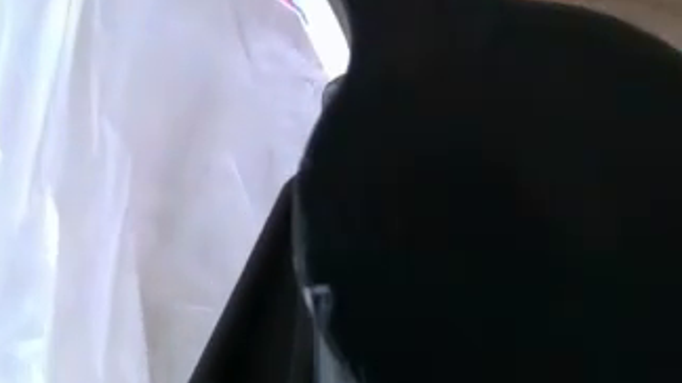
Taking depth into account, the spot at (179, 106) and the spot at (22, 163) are 0.075 m apart.
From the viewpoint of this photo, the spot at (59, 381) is 0.306 m away.
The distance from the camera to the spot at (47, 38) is 0.298 m.
